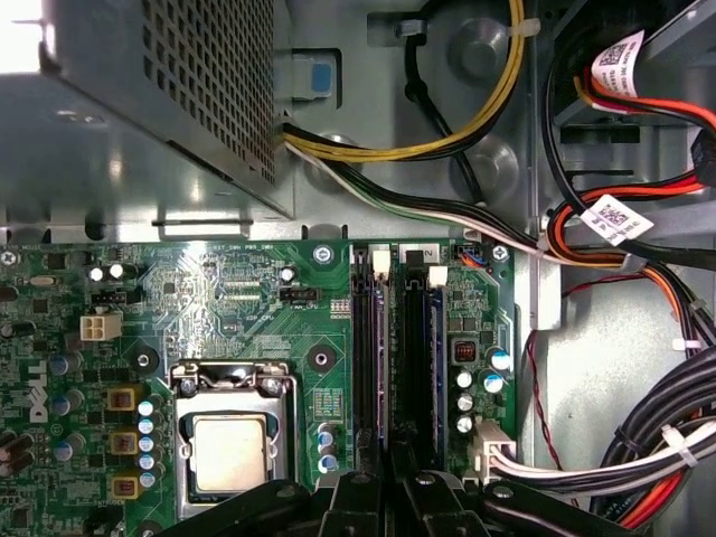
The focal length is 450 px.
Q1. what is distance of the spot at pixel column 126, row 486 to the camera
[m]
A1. 0.180 m

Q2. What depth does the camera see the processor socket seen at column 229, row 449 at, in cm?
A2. 18.0 cm

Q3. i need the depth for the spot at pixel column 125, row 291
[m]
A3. 0.182 m

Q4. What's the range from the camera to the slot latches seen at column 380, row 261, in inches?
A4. 6.6 in

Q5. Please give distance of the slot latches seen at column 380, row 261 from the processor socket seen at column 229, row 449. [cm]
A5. 9.8 cm

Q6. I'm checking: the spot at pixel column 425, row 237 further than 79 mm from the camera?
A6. yes

